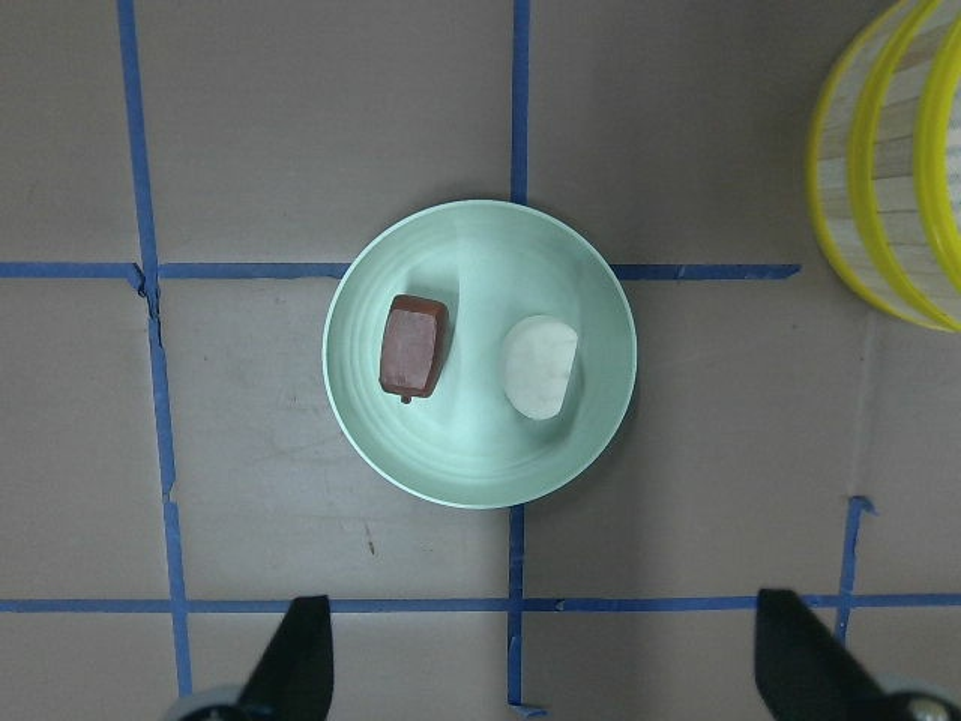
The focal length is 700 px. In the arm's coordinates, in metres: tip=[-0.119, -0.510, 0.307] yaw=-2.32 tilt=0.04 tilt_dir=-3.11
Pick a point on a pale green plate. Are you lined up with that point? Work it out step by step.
Pale green plate: pixel (505, 263)
Spot straight below the gripper: (493, 384)
Offset right in the image ≈ 0.009 m
Offset up in the image ≈ 0.080 m
Image right, in the arm's axes = (cos(yaw), sin(yaw)) = (cos(-2.32), sin(-2.32)) = (-0.681, -0.732)
Image up, in the arm's axes = (-sin(yaw), cos(yaw)) = (0.732, -0.681)
Move = offset right * image right + offset up * image up = 0.009 * (-0.681, -0.732) + 0.080 * (0.732, -0.681) = (0.052, -0.061) m
Goal = tip + move = (-0.119, -0.510) + (0.052, -0.061) = (-0.067, -0.571) m
Length of the move = sqrt(0.052^2 + (-0.061)^2) = 0.080 m
Lined up (within 0.02 m)? 0.080 >= 0.02, so no
